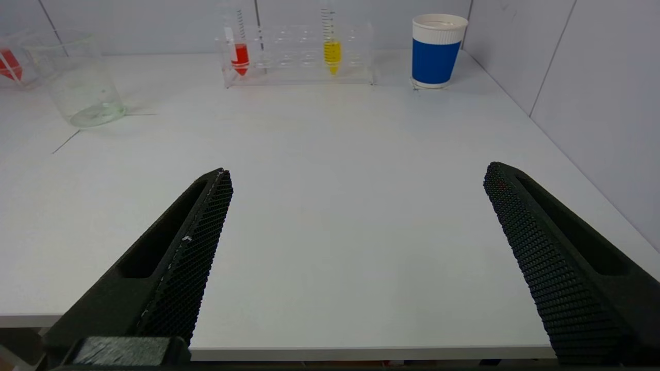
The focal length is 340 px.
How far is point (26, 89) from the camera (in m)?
0.542
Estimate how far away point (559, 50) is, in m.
0.376
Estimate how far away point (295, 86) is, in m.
0.528
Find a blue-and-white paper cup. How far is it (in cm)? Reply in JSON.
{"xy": [439, 29], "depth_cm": 44.9}
